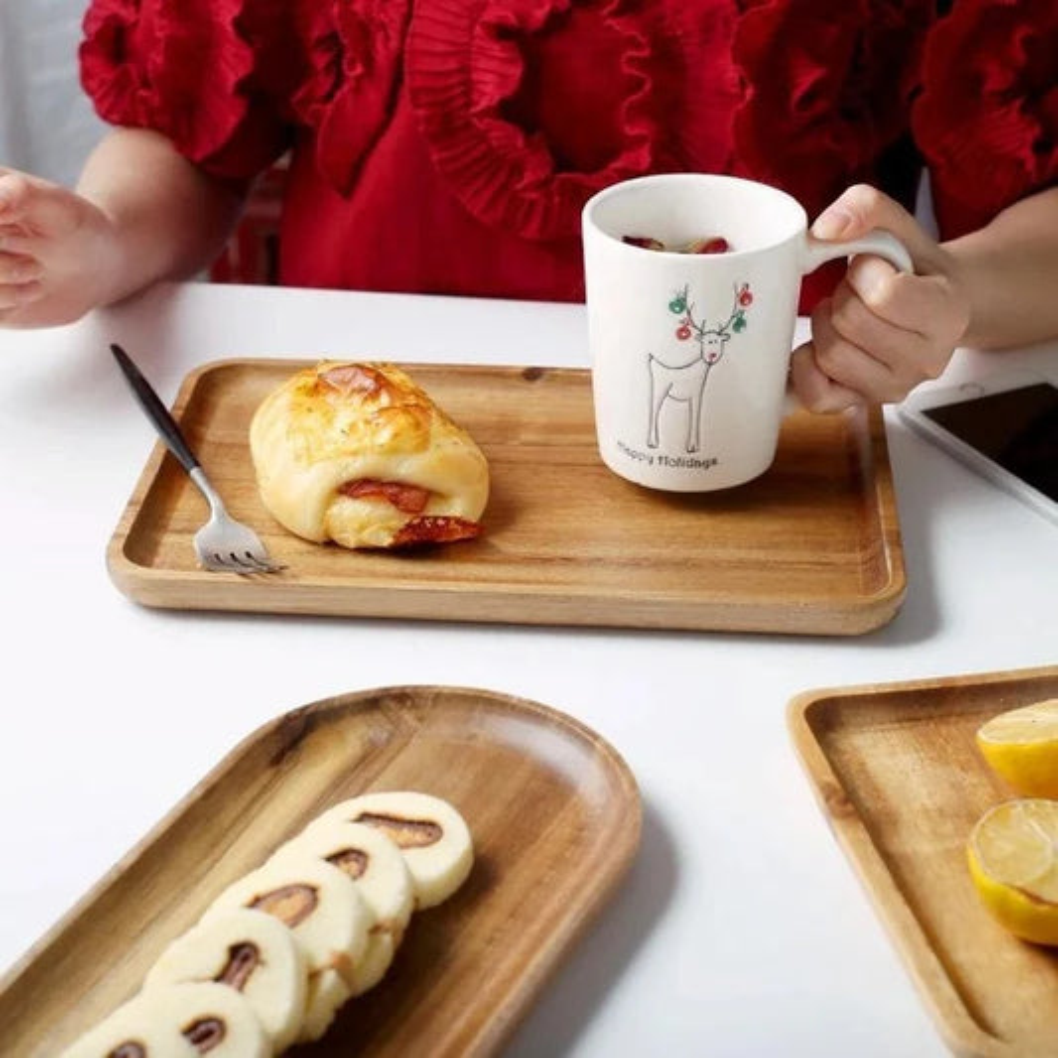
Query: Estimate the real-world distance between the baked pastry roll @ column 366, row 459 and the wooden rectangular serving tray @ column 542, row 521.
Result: 7.4 centimeters
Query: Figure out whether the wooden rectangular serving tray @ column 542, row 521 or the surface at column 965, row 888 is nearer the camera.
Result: The surface at column 965, row 888
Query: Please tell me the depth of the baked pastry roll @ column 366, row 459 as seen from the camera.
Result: 86.8 centimeters
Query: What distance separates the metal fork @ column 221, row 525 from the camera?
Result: 87.7 centimeters
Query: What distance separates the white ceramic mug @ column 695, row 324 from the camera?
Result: 85.9 centimeters
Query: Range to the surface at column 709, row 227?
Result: 91.0 centimeters
